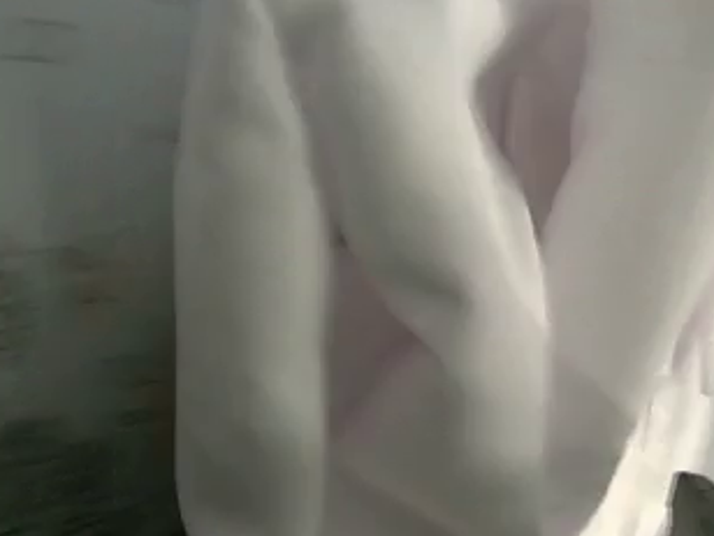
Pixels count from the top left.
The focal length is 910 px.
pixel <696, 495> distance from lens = 0.125 metres
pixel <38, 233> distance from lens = 0.112 metres
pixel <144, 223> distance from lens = 0.126 metres
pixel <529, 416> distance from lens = 0.103 metres
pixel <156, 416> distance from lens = 0.136 metres
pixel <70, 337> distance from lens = 0.119 metres
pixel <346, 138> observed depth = 0.094 metres
